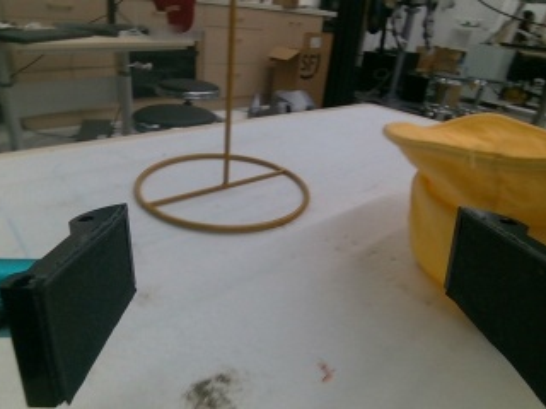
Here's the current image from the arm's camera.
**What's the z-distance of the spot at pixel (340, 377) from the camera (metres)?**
Around 0.18 m.

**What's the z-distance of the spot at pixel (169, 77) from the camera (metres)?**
Around 2.70 m.

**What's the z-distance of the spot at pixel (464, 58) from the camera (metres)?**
Around 4.42 m.

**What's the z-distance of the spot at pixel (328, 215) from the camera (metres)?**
Around 0.33 m.

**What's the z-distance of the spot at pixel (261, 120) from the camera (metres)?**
Around 0.58 m.

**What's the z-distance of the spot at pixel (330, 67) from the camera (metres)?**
Around 1.57 m.

